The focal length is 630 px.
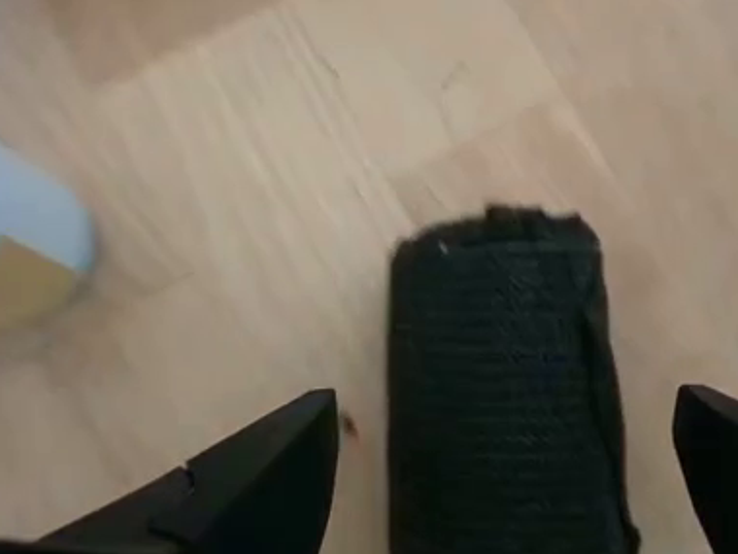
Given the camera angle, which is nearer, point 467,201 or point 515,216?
point 515,216

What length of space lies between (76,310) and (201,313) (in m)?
0.026

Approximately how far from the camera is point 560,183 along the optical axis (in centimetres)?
14.6

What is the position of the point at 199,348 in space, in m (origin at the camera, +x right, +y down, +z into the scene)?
(-0.036, 0.016, 0.140)

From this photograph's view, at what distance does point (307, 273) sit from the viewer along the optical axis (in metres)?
0.143

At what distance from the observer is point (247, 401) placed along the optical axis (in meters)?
0.138

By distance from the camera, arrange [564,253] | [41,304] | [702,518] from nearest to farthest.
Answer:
[702,518]
[564,253]
[41,304]

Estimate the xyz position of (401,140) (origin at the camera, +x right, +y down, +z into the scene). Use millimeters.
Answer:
(8, -31, 148)

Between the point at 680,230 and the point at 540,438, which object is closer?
the point at 540,438

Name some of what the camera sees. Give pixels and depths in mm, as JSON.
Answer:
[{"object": "black roll", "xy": [503, 436], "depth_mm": 107}]

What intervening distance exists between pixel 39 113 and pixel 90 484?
8.1cm

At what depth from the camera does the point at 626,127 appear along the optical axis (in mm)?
148

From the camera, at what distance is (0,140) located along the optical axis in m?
0.149

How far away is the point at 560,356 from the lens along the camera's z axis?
10.8 cm

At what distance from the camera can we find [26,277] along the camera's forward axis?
0.409 feet

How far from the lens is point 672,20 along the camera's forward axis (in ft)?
0.503

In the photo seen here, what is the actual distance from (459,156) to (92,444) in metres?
0.100

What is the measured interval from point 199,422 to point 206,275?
0.103ft
